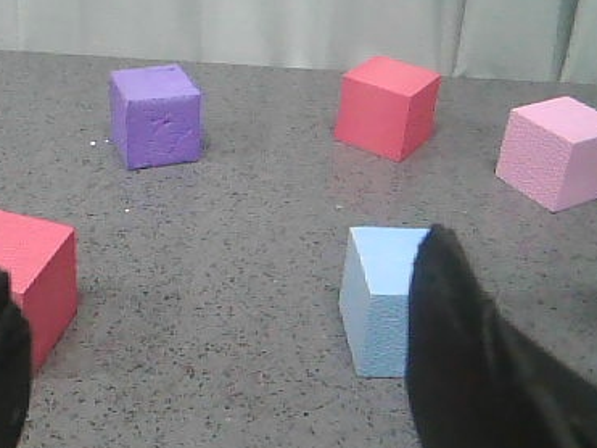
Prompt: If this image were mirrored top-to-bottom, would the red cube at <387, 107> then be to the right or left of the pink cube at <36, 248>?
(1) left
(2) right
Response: 2

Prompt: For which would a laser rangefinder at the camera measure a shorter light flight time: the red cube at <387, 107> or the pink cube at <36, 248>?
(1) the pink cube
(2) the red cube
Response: 1

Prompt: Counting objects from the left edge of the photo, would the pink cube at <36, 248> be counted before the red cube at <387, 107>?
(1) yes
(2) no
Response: 1

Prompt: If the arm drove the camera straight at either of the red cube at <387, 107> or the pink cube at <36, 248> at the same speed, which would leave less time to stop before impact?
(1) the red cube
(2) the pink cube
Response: 2

